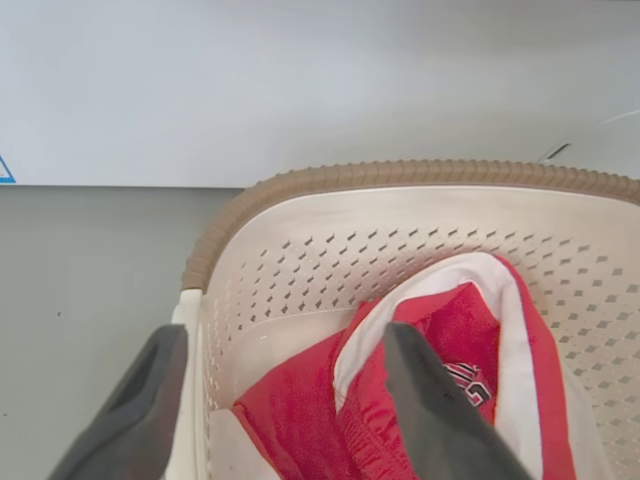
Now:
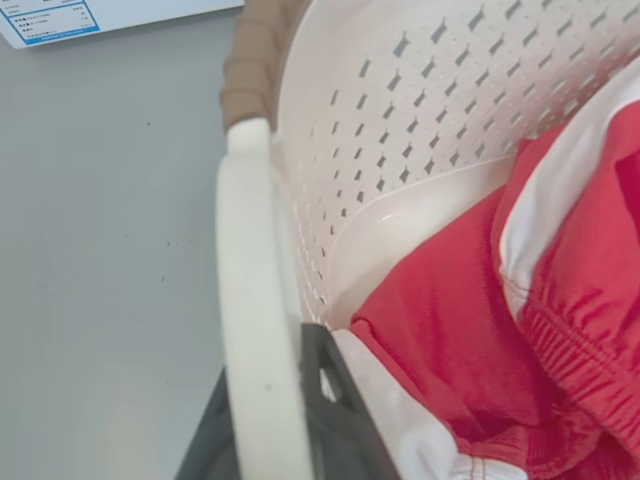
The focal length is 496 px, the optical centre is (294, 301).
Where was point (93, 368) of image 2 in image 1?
[52, 418]
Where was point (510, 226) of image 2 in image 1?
[342, 356]
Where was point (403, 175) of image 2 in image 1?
[283, 309]
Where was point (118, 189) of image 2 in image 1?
[95, 295]
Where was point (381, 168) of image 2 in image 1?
[269, 303]
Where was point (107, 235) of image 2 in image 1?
[81, 326]
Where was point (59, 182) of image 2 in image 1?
[55, 284]
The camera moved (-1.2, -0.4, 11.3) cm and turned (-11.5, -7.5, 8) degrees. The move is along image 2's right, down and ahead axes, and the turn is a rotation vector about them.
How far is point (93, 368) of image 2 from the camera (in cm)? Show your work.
Match in image 1: (52, 418)
Lens distortion: small
Corrected for the turn = (52, 418) rotated by (11.5, 7.5, -8) degrees = (144, 339)
Disparity in x = 144 − 93 = 51 px
Pixels from centre = 144 − 294 = -150 px
Depth = (focal length × move right − pixels from centre × move ahead) / disparity = (496 × (-1.2) − (-150) × 11.3) / 51 = (-595.2 − (-1695)) / 51 = 1099.8 / 51 = 21.6 cm
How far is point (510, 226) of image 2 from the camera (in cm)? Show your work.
Match in image 1: (342, 356)
Lens distortion: small
Corrected for the turn = (342, 356) rotated by (11.5, 7.5, -8) degrees = (409, 244)
Disparity in x = 409 − 510 = -101 px
Pixels from centre = 409 − 294 = 115 px
Depth = (focal length × move right − pixels from centre × move ahead) / disparity = (496 × (-1.2) − 115 × 11.3) / (-101) = (-595.2 − 1299.5) / (-101) = -1894.7 / (-101) = 18.8 cm
